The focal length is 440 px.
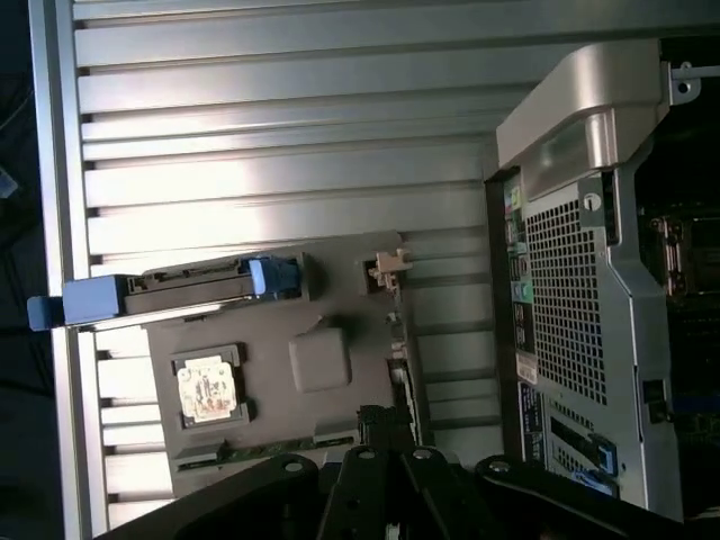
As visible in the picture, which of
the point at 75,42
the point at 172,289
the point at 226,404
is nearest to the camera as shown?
the point at 172,289

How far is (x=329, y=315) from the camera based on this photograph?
0.36m

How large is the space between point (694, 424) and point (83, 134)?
55.3 centimetres

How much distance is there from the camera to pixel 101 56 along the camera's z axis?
366mm

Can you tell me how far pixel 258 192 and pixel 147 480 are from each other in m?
0.26

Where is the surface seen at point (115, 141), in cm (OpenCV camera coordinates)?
(-20.3, -11.2, 36.6)

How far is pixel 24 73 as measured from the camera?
1.19m

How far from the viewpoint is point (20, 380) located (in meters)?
1.17

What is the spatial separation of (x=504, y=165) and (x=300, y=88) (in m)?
0.18

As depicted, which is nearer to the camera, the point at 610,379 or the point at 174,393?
the point at 610,379

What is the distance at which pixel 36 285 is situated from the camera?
3.842 ft

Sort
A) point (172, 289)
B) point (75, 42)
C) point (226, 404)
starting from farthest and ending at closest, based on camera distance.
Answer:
1. point (75, 42)
2. point (226, 404)
3. point (172, 289)

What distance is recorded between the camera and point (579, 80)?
207 millimetres

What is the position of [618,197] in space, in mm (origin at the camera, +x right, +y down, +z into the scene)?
(128, -39, 217)

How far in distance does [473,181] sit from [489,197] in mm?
25

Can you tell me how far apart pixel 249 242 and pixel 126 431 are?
18.7 cm

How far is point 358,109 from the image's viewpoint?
0.37 metres

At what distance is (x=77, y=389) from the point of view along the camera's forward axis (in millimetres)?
366

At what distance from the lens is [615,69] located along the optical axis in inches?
7.98

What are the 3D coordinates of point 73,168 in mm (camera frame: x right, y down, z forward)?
(-237, -89, 365)

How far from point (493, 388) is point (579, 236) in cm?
17.0

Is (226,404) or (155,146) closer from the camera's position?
(226,404)
